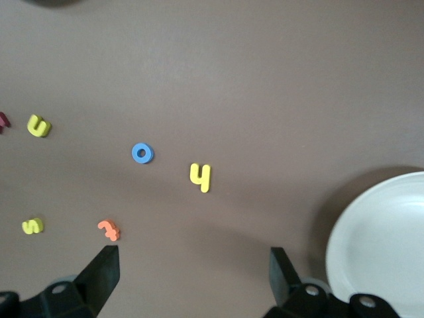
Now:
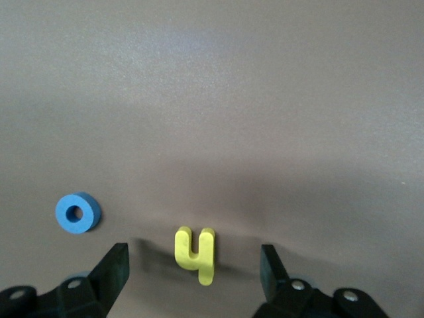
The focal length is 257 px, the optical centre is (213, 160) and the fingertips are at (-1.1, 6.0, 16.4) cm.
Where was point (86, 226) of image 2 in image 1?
[146, 160]
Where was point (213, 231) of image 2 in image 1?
[210, 166]
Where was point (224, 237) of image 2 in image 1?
[216, 170]
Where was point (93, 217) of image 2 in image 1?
[150, 155]
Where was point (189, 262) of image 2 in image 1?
[196, 180]
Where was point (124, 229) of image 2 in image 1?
[165, 163]
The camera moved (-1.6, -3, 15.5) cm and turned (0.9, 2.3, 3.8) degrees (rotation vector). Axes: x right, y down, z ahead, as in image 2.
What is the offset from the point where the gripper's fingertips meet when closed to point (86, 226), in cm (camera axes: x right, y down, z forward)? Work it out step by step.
Match in image 1: (146, 160)
Lens distortion: small
With the camera's turn undone = (146, 160) rotated by (-0.9, -2.3, -3.8) degrees = (135, 169)
Parallax in y = 169 − 226 = -57 px
Pixels from centre = 169 − 160 = 9 px
Depth = (focal length × move down − pixels from centre × move ahead) ÷ parallax = (257 × (-3) − 9 × 15.5) ÷ (-57) = (-771 − 139.5) ÷ (-57) = -910.5 ÷ (-57) = 16.0 cm
Right of the camera = (x − centre x) × depth ÷ focal length = (86 − 213) × 16.0 ÷ 257 = -7.9 cm
Down from the camera = (y − centre y) × depth ÷ focal length = (226 − 160) × 16.0 ÷ 257 = 4.1 cm
From the fingertips = (right, down, depth) − fingertips = (-7.9, 4.1, 16.0) − (-1.1, 6.0, 16.4) = (-6.8, -1.9, -0.4) cm
Is that point where the fingertips would close? no
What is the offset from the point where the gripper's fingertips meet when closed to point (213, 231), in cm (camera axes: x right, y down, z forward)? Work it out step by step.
Match in image 1: (210, 166)
Lens distortion: small
With the camera's turn undone = (210, 166) rotated by (-0.9, -2.3, -3.8) degrees = (200, 171)
Parallax in y = 171 − 231 = -60 px
Pixels from centre = 171 − 160 = 11 px
Depth = (focal length × move down − pixels from centre × move ahead) ÷ parallax = (257 × (-3) − 11 × 15.5) ÷ (-60) = (-771 − 170.5) ÷ (-60) = -941.5 ÷ (-60) = 15.7 cm
Right of the camera = (x − centre x) × depth ÷ focal length = (213 − 213) × 15.7 ÷ 257 = 0.0 cm
Down from the camera = (y − centre y) × depth ÷ focal length = (231 − 160) × 15.7 ÷ 257 = 4.3 cm
From the fingertips = (right, down, depth) − fingertips = (0.0, 4.3, 15.7) − (-1.1, 6.0, 16.4) = (1.1, -1.7, -0.7) cm
Is that point where the fingertips would close? maybe
